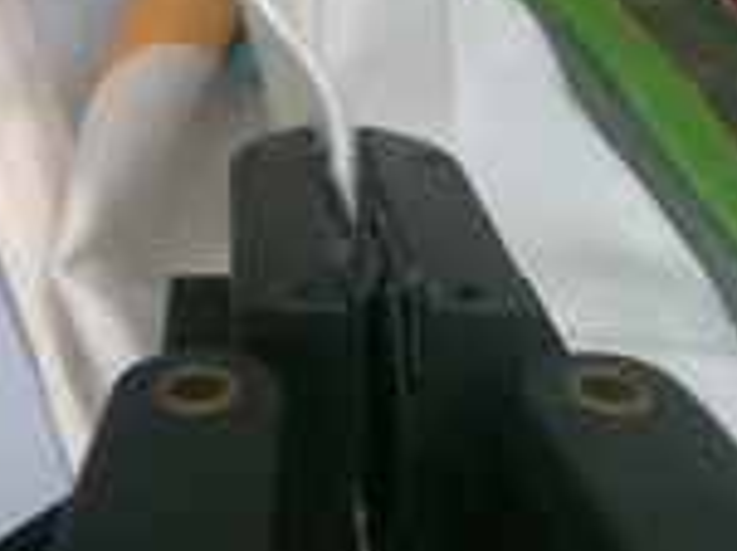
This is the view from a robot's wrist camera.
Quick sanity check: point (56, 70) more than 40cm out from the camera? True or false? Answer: False
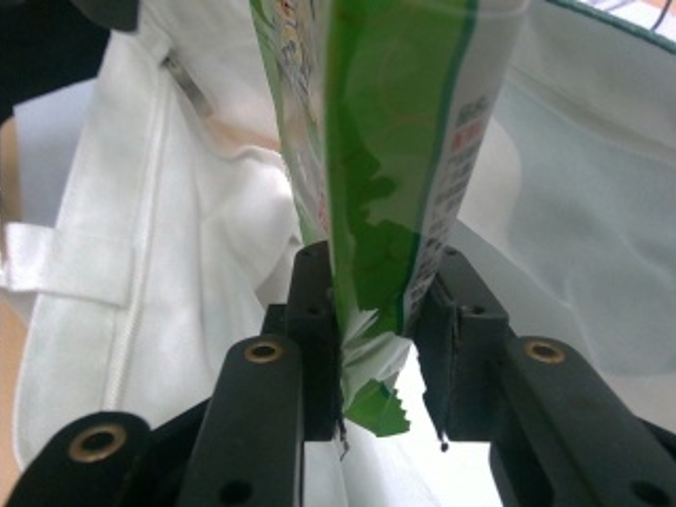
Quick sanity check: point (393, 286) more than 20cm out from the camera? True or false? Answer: False
